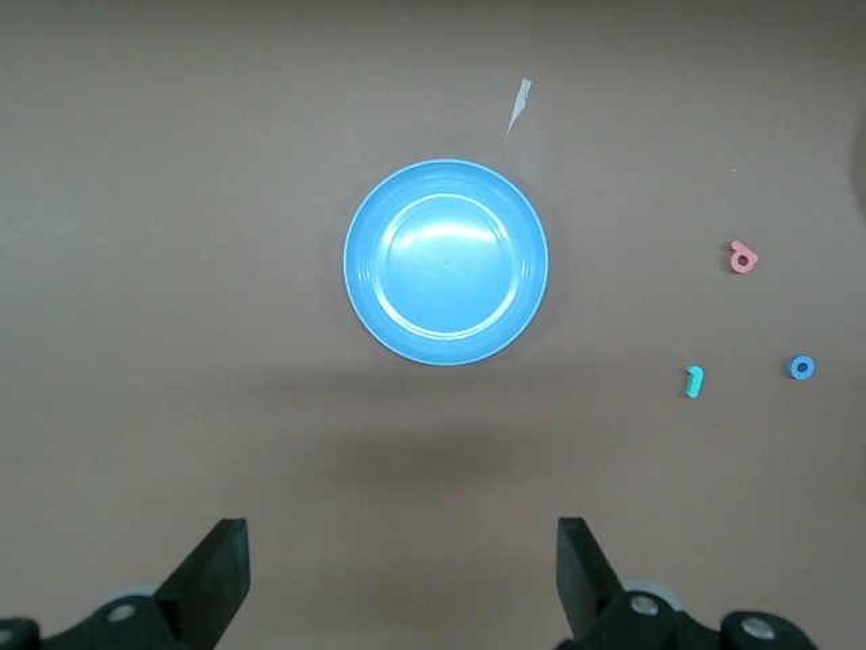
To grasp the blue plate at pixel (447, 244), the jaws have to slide right.
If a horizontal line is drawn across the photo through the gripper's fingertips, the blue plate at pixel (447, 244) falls above it.
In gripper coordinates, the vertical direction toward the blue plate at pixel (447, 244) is up.
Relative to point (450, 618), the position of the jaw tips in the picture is higher.
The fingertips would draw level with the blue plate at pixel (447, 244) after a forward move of 36.9 cm.
